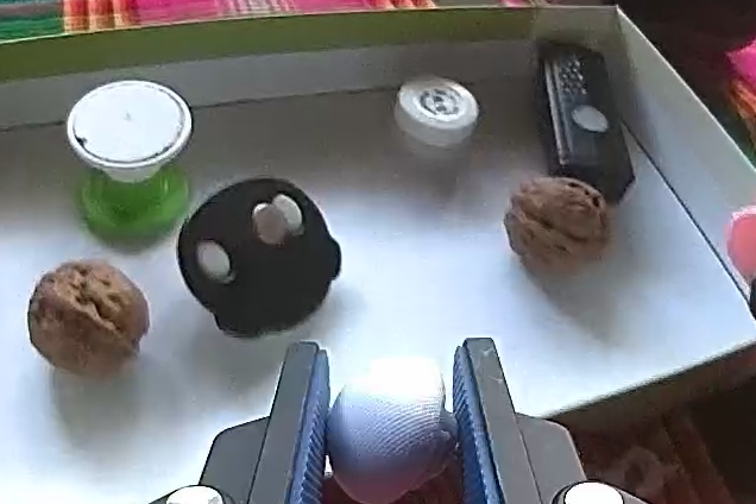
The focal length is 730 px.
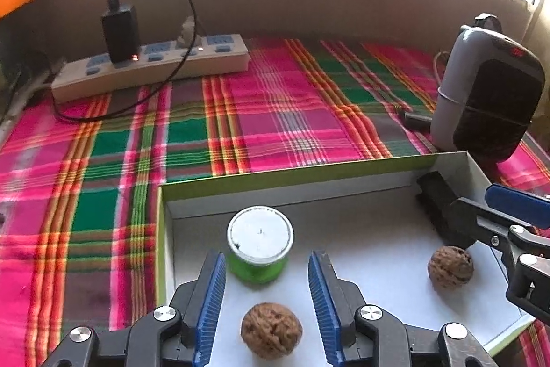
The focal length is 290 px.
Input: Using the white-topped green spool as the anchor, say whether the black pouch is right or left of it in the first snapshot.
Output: right
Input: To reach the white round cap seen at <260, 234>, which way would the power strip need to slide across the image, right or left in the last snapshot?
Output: right
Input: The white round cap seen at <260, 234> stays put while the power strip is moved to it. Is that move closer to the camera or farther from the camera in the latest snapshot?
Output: closer
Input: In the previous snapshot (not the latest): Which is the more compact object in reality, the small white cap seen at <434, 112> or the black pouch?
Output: the small white cap
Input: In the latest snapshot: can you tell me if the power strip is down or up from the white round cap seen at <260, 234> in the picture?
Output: up
